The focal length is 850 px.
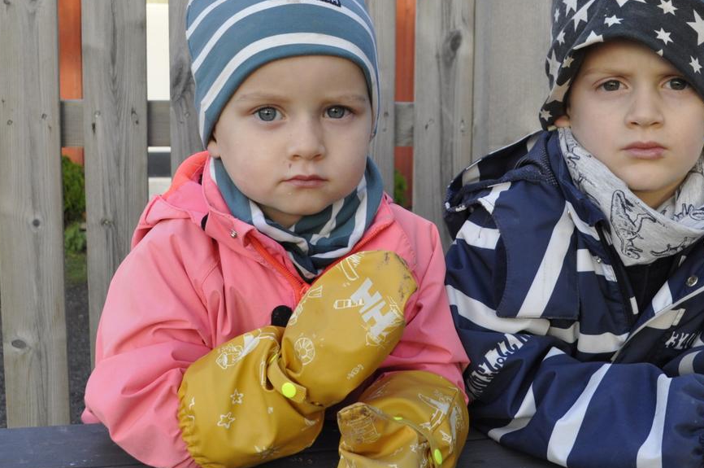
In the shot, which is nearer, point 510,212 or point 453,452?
point 453,452

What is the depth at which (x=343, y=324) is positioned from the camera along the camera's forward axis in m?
1.24

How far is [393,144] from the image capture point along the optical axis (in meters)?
2.50

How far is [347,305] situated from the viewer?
1.25 meters

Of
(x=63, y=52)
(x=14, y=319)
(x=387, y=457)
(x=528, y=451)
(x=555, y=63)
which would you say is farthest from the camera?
(x=63, y=52)

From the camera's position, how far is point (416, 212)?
2.54 meters

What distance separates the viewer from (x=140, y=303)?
1442mm

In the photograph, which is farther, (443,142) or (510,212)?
(443,142)

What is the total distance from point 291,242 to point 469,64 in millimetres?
1176

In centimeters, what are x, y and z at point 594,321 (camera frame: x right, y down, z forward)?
(47, 17, 163)

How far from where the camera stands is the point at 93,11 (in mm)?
2257

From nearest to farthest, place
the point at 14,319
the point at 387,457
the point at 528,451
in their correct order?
the point at 387,457, the point at 528,451, the point at 14,319

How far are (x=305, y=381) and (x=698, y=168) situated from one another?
3.21 ft

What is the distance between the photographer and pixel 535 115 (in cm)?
247

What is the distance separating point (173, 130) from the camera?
2.34 metres

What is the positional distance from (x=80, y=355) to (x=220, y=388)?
3752 millimetres

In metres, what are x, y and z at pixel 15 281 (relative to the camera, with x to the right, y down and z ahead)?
(-0.89, 0.12, 2.35)

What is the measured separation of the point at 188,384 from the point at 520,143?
0.94m

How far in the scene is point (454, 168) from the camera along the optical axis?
2521mm

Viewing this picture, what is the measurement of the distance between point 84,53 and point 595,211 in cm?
141

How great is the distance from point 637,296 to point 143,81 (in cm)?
139

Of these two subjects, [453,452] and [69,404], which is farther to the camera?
[69,404]

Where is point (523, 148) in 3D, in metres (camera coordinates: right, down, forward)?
(0.39, -0.19, 1.88)
